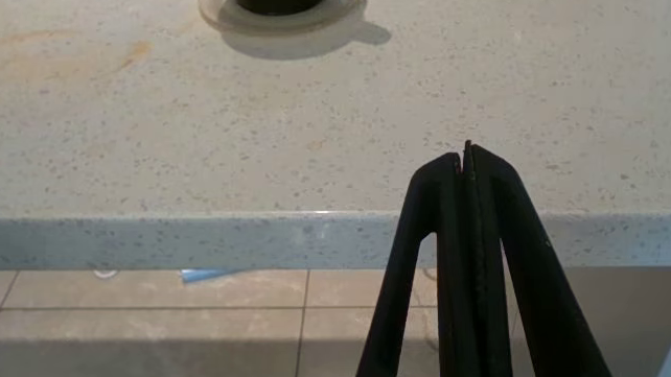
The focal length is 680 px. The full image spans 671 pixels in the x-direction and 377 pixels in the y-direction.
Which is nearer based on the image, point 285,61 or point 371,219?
point 371,219

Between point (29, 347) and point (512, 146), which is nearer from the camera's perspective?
point (512, 146)

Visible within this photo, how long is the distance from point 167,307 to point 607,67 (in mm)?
1102

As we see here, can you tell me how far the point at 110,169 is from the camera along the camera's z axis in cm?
33.4

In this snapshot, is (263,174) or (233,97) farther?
(233,97)

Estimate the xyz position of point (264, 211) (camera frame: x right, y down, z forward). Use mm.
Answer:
(-31, 10, 304)

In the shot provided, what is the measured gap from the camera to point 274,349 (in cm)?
122.5

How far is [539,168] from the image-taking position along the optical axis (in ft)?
1.003

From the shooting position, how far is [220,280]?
4.417 ft

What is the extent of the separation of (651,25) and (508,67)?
10.0 centimetres

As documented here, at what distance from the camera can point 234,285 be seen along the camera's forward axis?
1.337 meters

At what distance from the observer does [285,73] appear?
37.8cm

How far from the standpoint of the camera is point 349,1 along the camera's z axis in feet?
1.399

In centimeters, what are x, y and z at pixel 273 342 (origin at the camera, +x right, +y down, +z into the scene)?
(-11.3, 28.0, 123.8)

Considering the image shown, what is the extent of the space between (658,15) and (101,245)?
1.109 feet

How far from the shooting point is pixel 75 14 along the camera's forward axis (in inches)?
17.43

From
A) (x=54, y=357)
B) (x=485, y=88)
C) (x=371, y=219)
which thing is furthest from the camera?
(x=54, y=357)

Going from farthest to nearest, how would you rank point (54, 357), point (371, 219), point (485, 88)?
point (54, 357)
point (485, 88)
point (371, 219)

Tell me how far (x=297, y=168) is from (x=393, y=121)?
0.185 ft

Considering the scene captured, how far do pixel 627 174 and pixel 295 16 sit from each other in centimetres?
22.2

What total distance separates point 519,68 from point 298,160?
0.135m

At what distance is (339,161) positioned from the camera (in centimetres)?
32.2

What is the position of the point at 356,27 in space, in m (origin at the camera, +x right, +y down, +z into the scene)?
(0.013, -0.097, 0.405)
